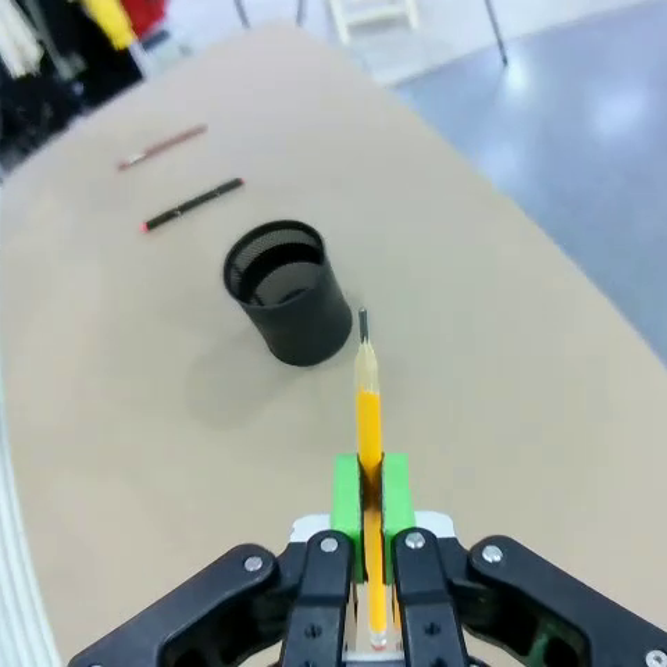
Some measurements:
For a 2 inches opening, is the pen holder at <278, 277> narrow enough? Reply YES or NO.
NO.
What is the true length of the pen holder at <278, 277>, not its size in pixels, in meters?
0.126 meters, roughly.
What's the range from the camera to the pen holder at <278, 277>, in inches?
I'd estimate 16.5 inches.
